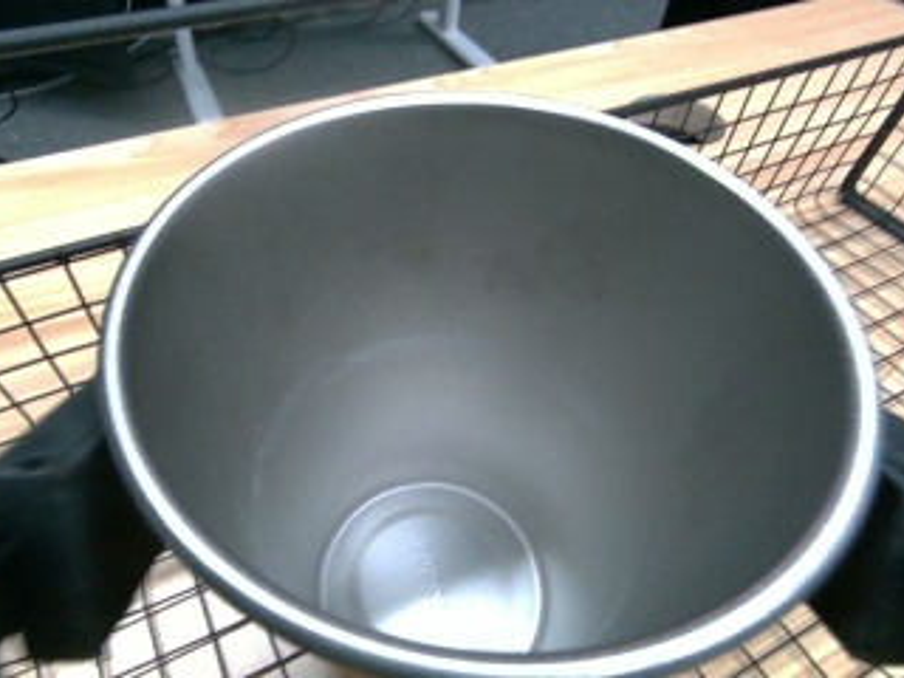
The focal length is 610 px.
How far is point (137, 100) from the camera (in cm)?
151.9
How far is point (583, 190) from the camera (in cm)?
10.1
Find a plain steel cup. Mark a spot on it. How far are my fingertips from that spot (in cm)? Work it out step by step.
Where the fingertips would meet: at (442, 374), depth ≈ 11.2 cm
Plain steel cup: at (490, 371), depth ≈ 13.0 cm
Forward = object depth - fingertip depth = 13.0 - 11.2 = 1.8 cm
Right of the fingertips ≈ 1.2 cm
Down from the fingertips ≈ 0.0 cm
Straight-line distance = sqrt(forward^2 + right^2 + down^2) = sqrt(1.8^2 + 1.2^2 + 0.0^2) = 2.2 cm
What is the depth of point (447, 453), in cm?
13.9
